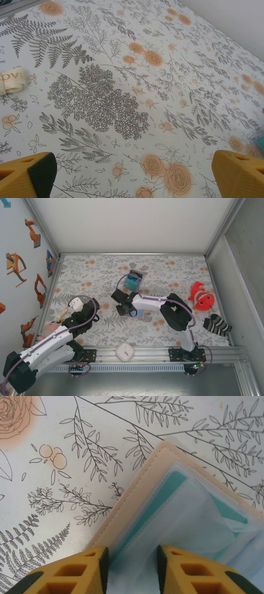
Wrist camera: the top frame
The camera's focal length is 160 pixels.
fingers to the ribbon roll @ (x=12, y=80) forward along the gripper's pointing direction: 12 centimetres
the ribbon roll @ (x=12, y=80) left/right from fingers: 15 centimetres left
